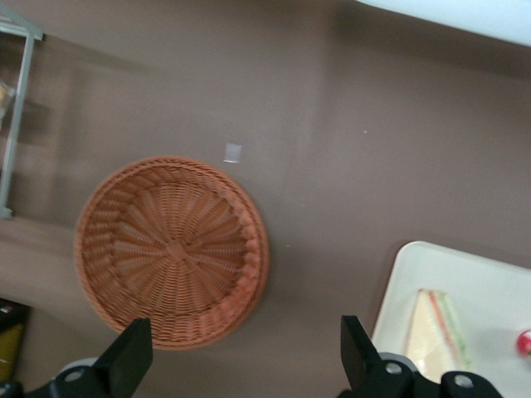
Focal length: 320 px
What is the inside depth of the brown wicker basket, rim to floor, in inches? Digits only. 1.9
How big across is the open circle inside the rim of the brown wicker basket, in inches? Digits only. 10.8
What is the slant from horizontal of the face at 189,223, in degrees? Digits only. 1
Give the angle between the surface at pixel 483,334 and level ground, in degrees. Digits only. 1
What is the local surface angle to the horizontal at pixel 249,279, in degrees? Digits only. 55
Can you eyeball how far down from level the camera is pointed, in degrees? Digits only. 87
